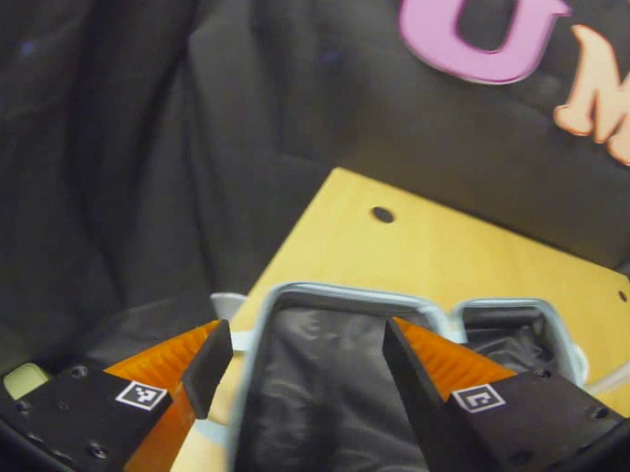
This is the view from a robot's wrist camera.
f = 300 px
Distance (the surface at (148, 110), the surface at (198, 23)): 24.3 centimetres
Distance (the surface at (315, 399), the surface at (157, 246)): 62.5 centimetres
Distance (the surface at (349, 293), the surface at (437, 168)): 43.6 centimetres
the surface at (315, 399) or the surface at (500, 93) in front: the surface at (315, 399)
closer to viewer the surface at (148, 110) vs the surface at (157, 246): the surface at (148, 110)
